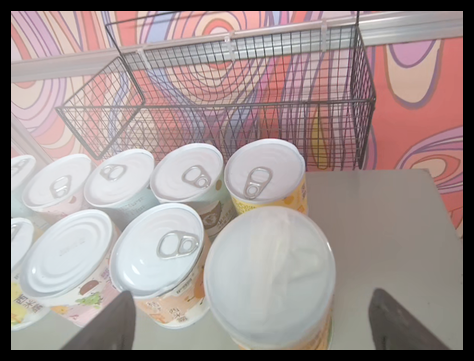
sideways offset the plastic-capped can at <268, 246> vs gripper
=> Right by 0.014 m
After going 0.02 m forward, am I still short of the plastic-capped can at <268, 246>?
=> Yes
